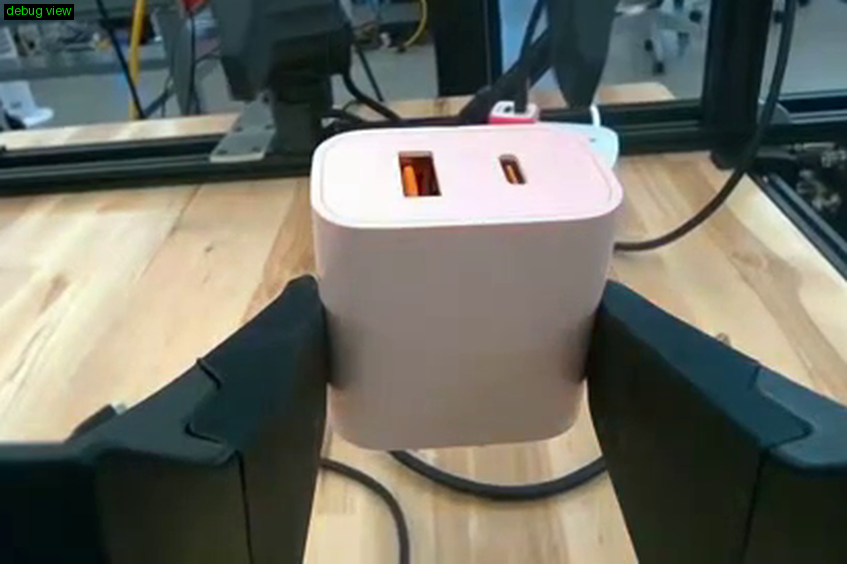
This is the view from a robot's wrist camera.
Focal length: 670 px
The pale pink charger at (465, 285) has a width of 4.0 centimetres.
